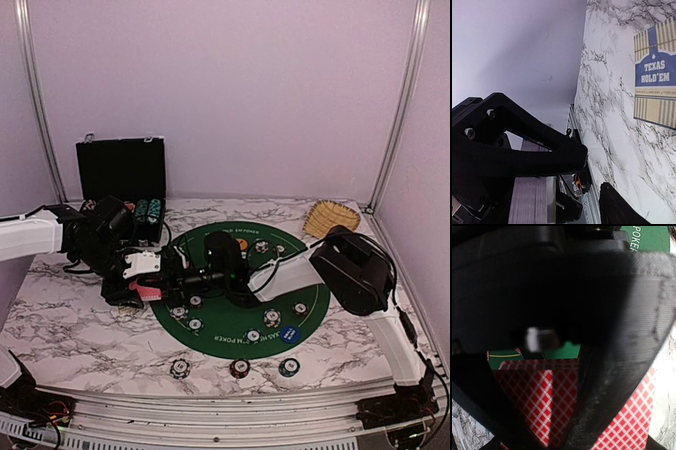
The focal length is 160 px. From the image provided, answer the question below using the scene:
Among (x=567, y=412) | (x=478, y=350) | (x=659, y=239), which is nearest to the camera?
(x=478, y=350)

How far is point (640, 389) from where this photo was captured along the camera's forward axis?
4.8 centimetres

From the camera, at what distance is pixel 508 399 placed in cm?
4.8

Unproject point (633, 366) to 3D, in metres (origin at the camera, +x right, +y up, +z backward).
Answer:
(0.013, -0.005, -0.026)

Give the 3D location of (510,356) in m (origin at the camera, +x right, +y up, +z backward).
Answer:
(-0.069, -0.024, -0.193)

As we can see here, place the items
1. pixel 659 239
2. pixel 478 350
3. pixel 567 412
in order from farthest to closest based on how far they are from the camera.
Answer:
pixel 659 239 → pixel 567 412 → pixel 478 350

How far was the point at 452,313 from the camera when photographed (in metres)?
0.02

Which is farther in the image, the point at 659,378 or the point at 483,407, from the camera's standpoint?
the point at 659,378

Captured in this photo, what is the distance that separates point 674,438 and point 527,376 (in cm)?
24.1

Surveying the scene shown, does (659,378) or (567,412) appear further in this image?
(659,378)

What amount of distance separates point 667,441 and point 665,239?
283 mm

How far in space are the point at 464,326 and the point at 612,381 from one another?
0.097 ft

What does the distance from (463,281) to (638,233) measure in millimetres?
219

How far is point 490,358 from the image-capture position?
0.20m

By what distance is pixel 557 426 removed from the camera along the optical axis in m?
0.05

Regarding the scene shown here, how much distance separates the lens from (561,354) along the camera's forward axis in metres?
0.18

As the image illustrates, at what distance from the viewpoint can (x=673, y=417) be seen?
0.519 ft

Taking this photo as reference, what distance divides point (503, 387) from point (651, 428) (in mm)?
205

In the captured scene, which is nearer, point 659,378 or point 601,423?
point 601,423

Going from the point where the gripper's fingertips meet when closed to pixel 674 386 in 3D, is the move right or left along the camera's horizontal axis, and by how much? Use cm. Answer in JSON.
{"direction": "right", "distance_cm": 13.4}

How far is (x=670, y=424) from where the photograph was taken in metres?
0.16

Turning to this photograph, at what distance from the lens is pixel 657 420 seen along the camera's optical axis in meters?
0.16

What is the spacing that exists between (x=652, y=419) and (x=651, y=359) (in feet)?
0.65

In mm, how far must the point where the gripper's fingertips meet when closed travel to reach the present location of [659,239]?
229

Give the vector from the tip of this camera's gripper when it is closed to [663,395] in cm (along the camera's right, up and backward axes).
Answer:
(11.9, -1.7, -7.0)

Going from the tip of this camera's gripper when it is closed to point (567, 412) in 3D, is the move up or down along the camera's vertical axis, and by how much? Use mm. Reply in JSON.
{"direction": "up", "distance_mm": 29}

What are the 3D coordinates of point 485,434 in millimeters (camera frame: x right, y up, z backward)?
(-135, -162, -212)
